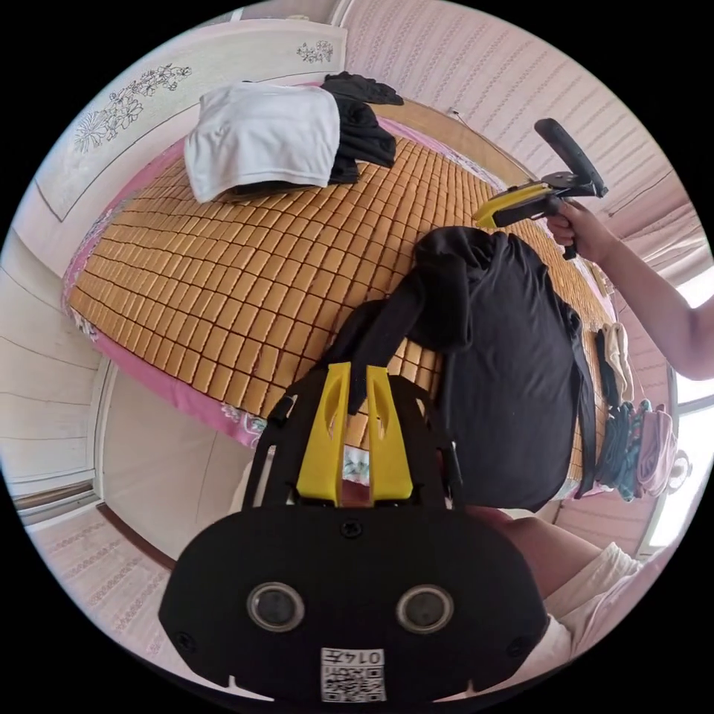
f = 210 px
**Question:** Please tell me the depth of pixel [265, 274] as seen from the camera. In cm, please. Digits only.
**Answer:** 25.8

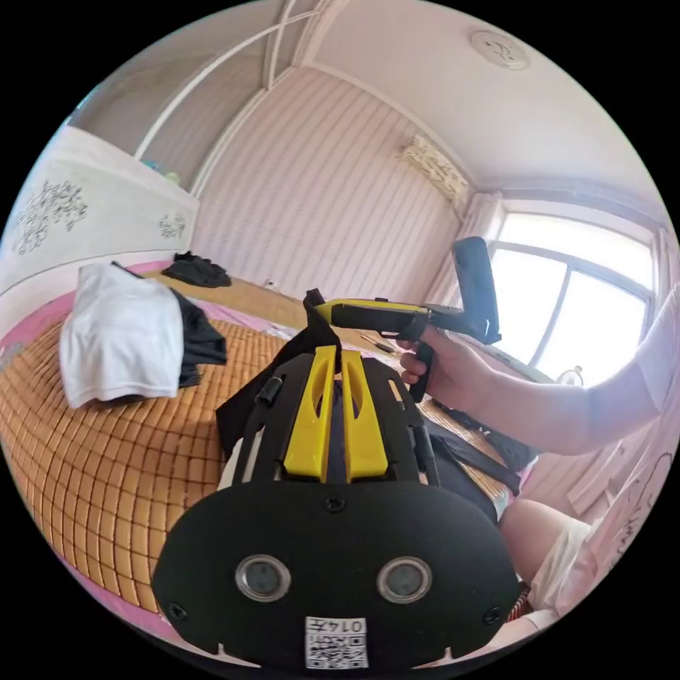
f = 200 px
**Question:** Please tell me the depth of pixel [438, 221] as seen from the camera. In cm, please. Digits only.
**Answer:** 201.6

